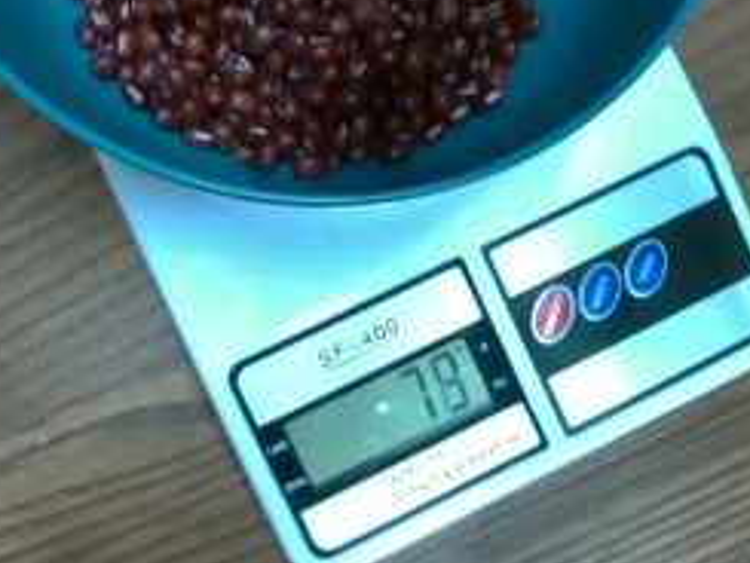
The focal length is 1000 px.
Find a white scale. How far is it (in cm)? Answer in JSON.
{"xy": [448, 335], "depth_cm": 26.0}
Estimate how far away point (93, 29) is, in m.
0.231
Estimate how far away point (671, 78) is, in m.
0.270
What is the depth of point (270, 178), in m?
0.234
